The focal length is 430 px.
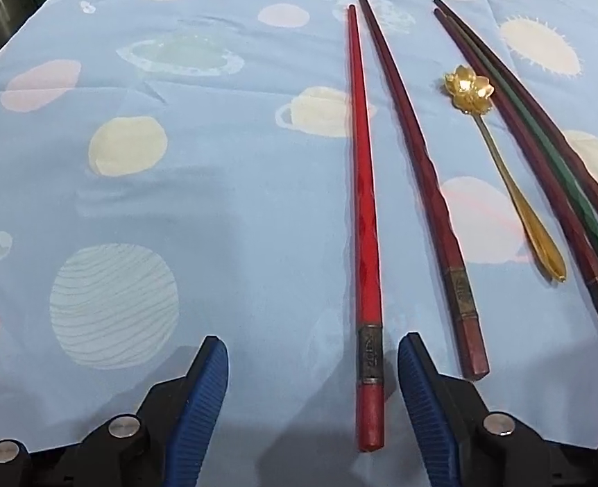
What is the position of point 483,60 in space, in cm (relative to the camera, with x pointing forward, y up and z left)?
(21.4, 10.6, -10.6)

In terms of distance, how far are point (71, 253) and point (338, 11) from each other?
20.2 centimetres

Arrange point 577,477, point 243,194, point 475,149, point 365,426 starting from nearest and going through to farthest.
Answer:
point 577,477
point 365,426
point 243,194
point 475,149

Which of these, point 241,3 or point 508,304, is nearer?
point 508,304

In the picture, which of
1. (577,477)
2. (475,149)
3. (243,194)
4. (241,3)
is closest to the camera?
(577,477)

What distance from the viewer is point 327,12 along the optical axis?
23.0cm

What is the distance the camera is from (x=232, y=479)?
10.8 centimetres

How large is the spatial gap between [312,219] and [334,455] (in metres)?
0.082

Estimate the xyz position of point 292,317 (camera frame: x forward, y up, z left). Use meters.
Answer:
(0.135, -0.023, 0.002)

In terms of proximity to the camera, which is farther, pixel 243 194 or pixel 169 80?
pixel 169 80

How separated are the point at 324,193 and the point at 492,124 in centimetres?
10.0

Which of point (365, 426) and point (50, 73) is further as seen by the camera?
point (50, 73)

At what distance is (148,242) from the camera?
5.73 inches

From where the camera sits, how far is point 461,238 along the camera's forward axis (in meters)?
0.154

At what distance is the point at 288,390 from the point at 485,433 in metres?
0.065

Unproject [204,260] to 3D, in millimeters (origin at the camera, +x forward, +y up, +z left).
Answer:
(144, -6, 32)

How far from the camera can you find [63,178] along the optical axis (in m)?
0.158

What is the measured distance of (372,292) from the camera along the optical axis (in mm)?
139

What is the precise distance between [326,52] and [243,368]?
164mm

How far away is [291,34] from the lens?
21.5cm

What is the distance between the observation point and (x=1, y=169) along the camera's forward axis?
0.520 ft

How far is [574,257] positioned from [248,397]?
0.140 m

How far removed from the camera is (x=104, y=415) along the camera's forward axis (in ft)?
0.375
